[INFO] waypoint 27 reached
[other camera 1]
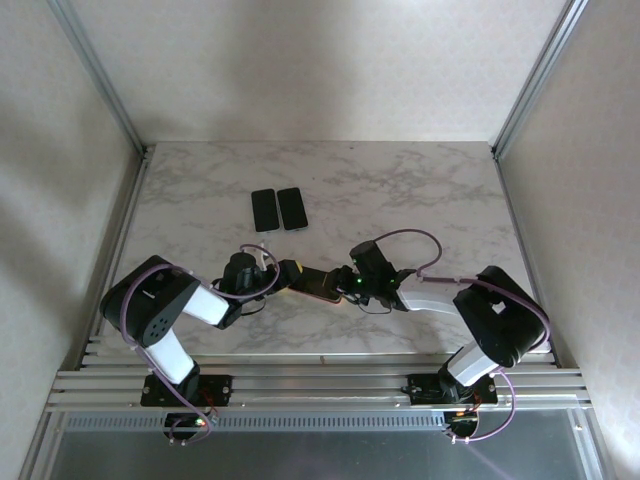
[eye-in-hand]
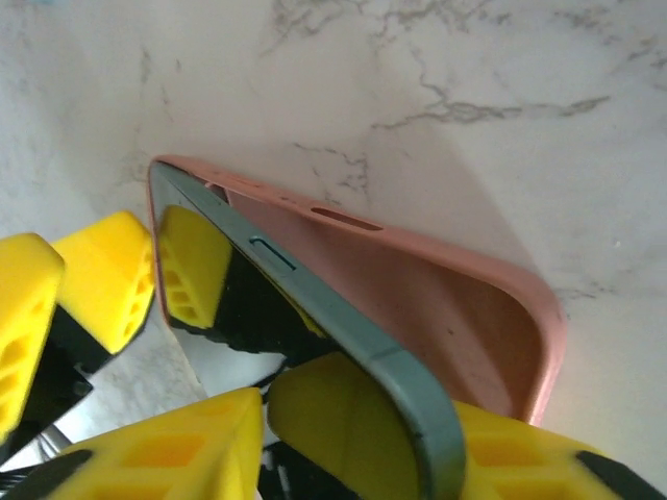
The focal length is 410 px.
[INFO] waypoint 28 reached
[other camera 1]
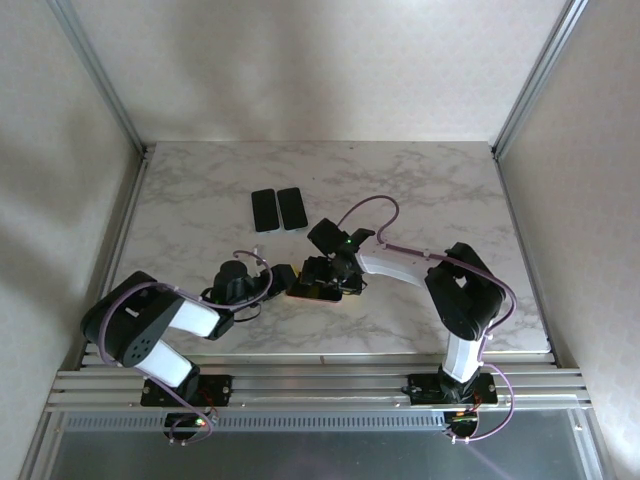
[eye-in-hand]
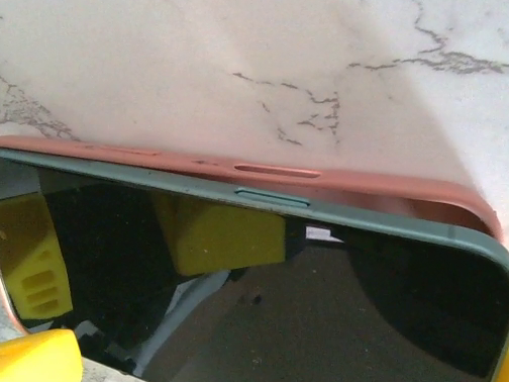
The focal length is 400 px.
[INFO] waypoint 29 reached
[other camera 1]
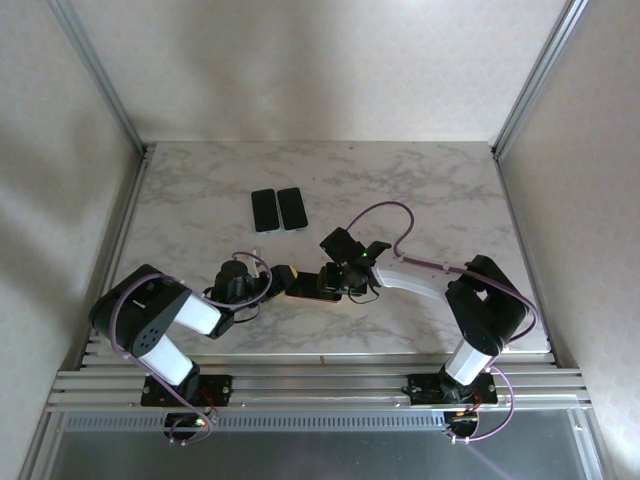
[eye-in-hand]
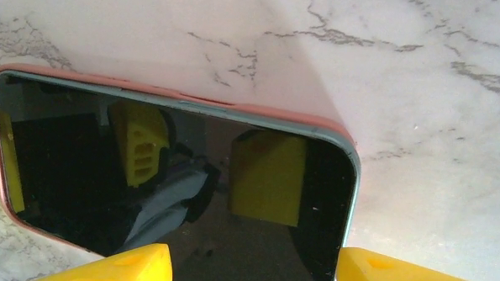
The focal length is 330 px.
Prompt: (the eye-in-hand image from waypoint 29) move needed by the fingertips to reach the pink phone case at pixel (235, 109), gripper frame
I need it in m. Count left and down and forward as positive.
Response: [+0.007, -0.034, +0.033]

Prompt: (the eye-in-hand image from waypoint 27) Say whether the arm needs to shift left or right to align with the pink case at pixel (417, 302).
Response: right

